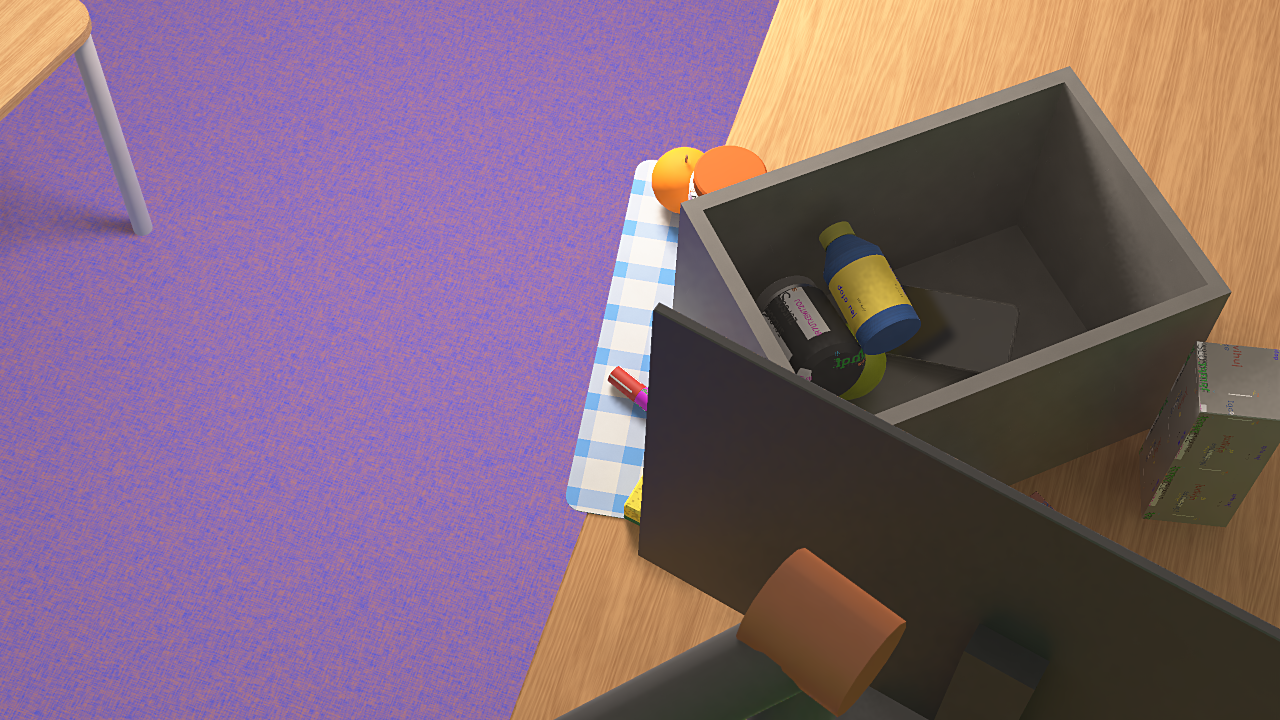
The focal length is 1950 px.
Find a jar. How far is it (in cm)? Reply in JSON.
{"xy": [812, 334], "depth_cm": 167.8}
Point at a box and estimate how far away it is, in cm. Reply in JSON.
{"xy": [1211, 435], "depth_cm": 160.9}
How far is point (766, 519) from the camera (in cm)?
144.7
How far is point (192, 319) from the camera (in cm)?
278.5
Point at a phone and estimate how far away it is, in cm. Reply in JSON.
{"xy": [959, 330], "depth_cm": 179.2}
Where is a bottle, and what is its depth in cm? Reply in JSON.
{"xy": [867, 291], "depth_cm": 167.0}
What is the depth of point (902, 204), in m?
1.773
